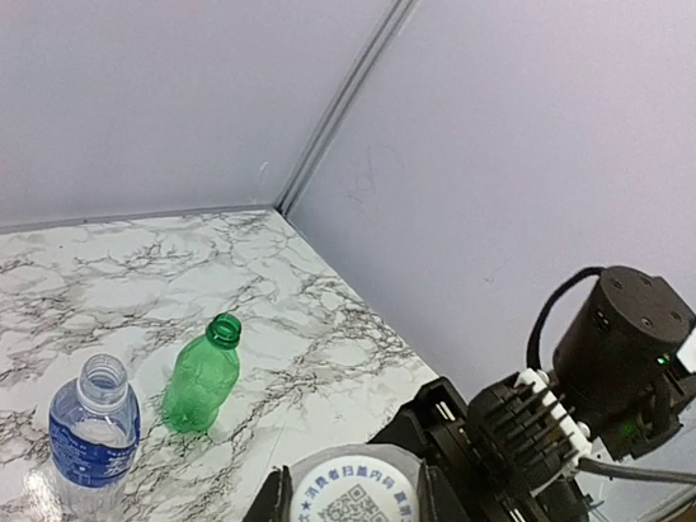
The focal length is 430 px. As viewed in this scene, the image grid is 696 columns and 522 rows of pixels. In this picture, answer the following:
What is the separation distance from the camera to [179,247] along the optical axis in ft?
2.142

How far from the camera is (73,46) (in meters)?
0.404

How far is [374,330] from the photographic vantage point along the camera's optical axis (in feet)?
2.464

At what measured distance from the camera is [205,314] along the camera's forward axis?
1.877 feet

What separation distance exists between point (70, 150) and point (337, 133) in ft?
1.768

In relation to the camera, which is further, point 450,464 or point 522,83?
point 522,83

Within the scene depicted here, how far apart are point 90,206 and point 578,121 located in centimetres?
78.8

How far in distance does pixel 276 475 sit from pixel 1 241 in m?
0.590

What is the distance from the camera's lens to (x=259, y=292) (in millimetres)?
669

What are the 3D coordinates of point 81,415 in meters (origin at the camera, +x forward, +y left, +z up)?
(0.207, 0.156, -0.090)

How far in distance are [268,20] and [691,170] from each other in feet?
2.280

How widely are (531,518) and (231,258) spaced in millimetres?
629

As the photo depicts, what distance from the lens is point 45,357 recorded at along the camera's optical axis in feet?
1.259

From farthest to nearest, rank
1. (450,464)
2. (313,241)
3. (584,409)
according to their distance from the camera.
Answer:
1. (313,241)
2. (584,409)
3. (450,464)

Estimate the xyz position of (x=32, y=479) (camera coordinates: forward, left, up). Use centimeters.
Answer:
(28.2, 28.8, -19.7)

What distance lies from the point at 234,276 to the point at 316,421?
0.272m

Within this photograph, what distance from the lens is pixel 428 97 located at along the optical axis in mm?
751

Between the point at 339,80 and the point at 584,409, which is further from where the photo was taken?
the point at 339,80

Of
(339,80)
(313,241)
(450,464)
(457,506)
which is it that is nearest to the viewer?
(457,506)

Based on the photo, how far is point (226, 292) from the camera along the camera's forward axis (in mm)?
630

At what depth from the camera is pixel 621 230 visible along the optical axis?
58.4 cm

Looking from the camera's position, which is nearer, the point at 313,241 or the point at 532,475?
the point at 532,475

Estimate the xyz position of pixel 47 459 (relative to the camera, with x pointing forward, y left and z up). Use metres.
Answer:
(0.306, 0.284, -0.185)
